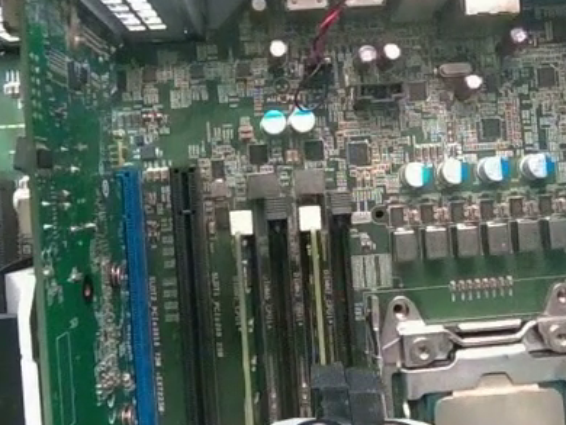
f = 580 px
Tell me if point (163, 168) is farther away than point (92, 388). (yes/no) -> yes
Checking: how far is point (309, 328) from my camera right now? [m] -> 0.192 m from the camera.
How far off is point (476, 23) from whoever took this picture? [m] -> Point (476, 23) sits about 0.174 m away.
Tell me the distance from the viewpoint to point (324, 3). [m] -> Approximately 0.175 m.
